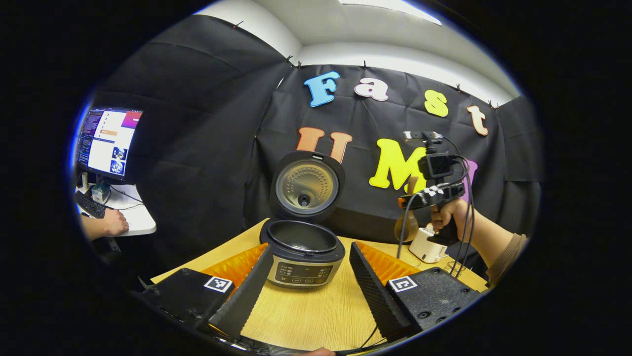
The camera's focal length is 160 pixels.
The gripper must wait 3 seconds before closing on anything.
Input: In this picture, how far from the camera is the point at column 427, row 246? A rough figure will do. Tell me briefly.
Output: Maybe 525 millimeters.
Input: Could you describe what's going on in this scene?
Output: A wide fisheye view shows an open rice cooker on a light wooden table, with two gripper fingers reaching in from the front. Black cloth covers the walls behind it, decorated with big colourful letters. A hand on the right holds a device with cables, and another hand rests near a computer screen on the left.
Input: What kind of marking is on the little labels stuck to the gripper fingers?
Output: Black and white square tag patterns
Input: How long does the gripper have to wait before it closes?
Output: It has to wait 3 seconds.
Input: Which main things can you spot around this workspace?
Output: Rice cooker, table, colourful letters, computer screen, handheld device, gripper, hands
